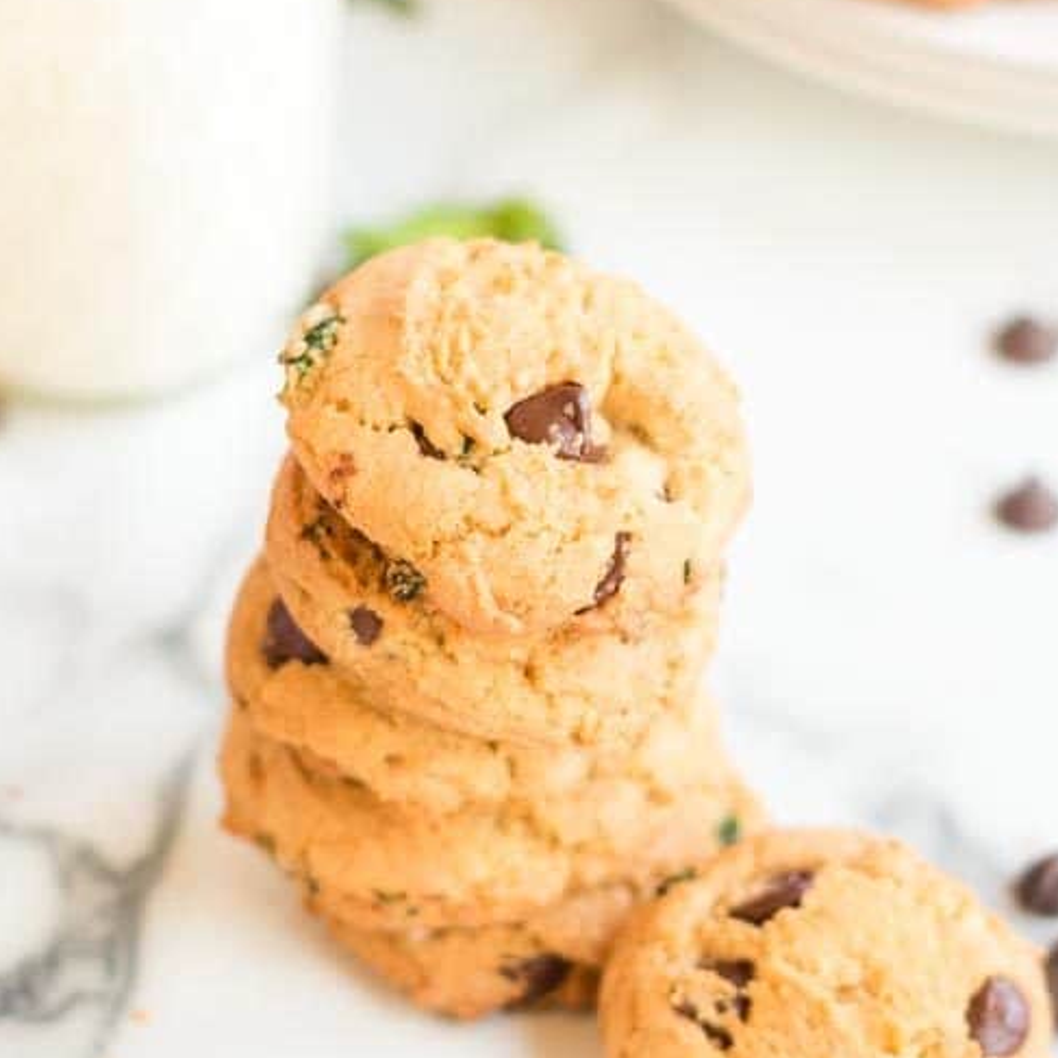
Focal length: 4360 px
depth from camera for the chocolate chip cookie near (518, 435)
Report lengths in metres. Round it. around 0.46 metres
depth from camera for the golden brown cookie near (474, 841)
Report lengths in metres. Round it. around 0.49 metres
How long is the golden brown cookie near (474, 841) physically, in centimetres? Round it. around 6 centimetres
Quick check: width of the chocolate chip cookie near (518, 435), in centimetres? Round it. around 5 centimetres
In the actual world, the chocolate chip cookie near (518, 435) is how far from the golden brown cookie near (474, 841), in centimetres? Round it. around 5 centimetres
